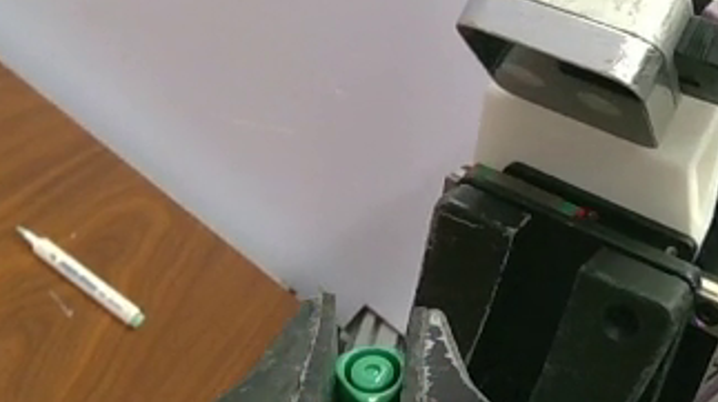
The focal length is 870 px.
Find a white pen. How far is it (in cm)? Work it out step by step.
Location: (43, 247)
Opposite edges: (18, 227), (141, 323)
Apparent size = √((141 − 18)² + (323 − 227)²) = 156 px
Physical size ≈ 11.3 cm
Distance from the camera = focal length × physical size / apparent size = 870 × 11.3 / 156 = 63.0 cm
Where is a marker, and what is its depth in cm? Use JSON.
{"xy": [370, 374], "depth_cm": 12.0}
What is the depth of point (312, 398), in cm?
11.0
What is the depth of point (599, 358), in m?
0.186
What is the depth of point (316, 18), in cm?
81.2
